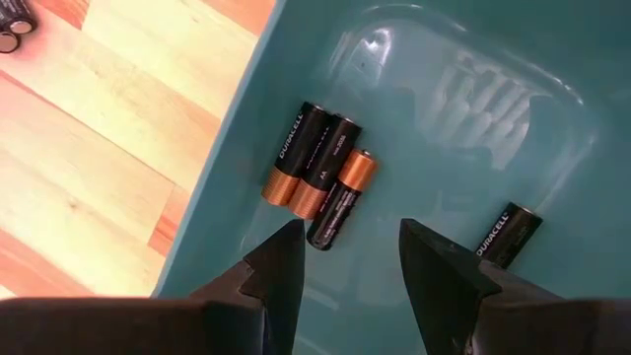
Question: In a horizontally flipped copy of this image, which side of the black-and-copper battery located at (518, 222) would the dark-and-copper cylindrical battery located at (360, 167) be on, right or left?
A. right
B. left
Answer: A

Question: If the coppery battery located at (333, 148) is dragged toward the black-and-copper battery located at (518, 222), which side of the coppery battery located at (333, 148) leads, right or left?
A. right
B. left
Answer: A

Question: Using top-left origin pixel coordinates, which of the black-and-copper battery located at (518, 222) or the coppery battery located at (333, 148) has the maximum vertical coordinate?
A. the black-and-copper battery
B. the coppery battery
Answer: A

